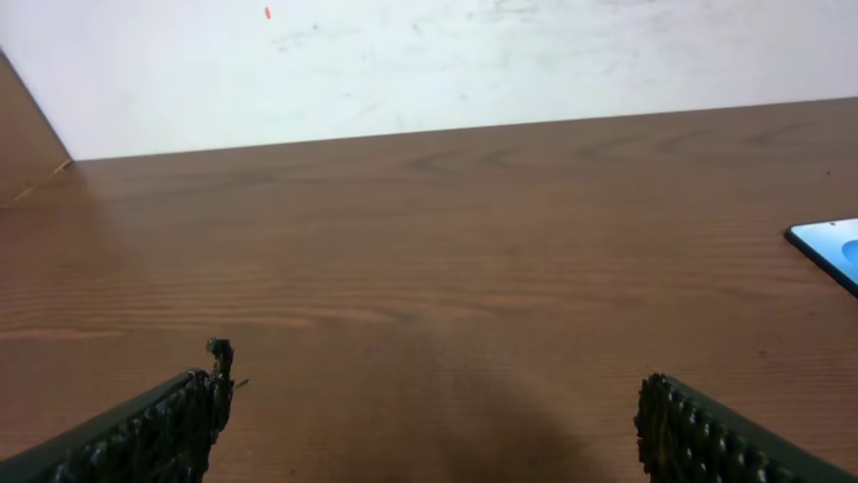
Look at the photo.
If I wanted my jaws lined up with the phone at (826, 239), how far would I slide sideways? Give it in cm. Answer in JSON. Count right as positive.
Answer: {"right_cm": 30.8}
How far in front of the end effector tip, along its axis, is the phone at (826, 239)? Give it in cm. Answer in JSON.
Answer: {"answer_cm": 23.3}
